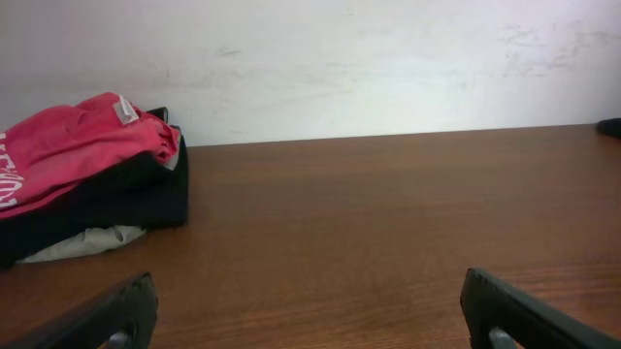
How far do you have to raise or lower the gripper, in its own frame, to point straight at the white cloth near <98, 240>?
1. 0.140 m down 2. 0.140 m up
1

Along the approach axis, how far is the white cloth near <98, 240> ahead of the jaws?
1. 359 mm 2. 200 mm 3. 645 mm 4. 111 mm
2

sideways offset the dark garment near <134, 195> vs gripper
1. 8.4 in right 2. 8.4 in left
2

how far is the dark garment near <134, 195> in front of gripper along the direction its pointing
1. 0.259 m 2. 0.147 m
1

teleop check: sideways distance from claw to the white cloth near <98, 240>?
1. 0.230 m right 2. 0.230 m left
2

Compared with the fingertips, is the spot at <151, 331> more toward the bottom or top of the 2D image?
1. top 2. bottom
2

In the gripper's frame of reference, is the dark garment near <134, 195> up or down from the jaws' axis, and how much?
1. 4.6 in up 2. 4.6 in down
2

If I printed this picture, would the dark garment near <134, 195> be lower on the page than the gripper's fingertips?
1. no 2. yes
1

